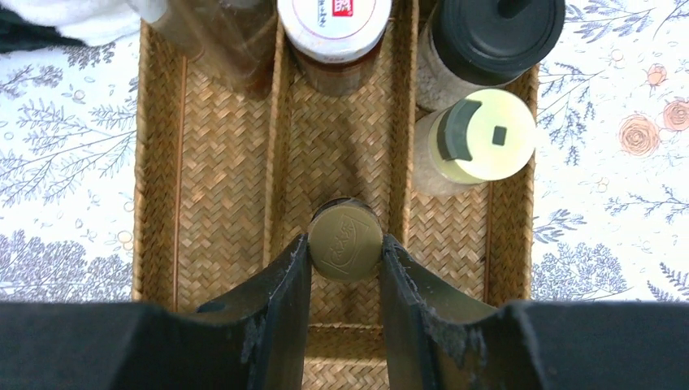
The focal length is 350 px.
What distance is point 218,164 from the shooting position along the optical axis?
0.278 m

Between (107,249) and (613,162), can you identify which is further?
(613,162)

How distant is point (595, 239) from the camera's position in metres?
0.292

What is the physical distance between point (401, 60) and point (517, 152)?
0.393 ft

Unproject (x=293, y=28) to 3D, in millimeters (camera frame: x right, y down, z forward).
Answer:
(-29, -90, 185)

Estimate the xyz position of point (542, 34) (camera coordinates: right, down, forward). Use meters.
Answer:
(0.097, -0.082, 0.173)

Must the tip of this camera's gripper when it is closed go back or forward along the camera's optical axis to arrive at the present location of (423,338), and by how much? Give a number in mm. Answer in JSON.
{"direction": "back", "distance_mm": 83}

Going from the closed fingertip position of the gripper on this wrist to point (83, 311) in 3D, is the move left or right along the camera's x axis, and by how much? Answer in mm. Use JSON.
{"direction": "left", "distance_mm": 25}

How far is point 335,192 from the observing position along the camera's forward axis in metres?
0.282

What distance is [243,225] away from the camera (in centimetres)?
27.8

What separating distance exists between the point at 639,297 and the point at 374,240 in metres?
0.289

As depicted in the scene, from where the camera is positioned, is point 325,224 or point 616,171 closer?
point 325,224

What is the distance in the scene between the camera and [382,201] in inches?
11.16

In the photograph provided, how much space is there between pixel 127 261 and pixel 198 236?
0.059 metres

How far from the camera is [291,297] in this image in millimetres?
93

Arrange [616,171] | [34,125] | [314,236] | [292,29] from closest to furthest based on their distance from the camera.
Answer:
[314,236]
[292,29]
[34,125]
[616,171]

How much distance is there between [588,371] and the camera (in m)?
0.030

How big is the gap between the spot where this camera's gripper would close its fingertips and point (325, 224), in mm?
19

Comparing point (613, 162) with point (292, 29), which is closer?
point (292, 29)

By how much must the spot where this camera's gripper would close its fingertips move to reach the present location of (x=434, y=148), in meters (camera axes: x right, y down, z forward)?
(0.049, -0.047, 0.048)

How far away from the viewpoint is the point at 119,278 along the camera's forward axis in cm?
27.4

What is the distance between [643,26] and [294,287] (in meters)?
0.376

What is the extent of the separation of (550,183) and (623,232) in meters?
0.076

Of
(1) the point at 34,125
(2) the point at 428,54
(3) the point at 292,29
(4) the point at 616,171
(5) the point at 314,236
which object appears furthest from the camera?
(4) the point at 616,171

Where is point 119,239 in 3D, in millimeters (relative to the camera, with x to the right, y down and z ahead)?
(-180, 32, 274)

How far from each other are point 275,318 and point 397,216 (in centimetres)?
17.9

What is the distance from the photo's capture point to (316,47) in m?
0.186
